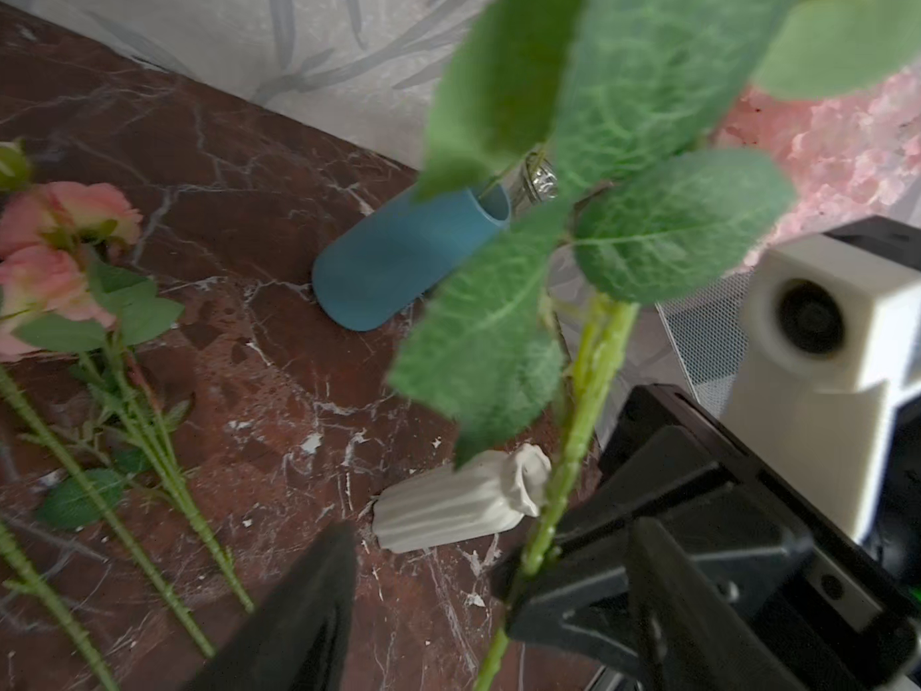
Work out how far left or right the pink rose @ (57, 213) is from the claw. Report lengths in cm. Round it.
left: 28

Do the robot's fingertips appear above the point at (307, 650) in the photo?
yes

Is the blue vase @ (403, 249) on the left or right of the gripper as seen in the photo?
left

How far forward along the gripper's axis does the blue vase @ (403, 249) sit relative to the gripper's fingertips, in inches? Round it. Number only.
13

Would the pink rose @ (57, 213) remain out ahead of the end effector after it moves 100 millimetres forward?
yes

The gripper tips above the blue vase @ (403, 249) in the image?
no

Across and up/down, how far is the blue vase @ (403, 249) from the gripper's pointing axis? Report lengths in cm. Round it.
left: 8 and down: 7

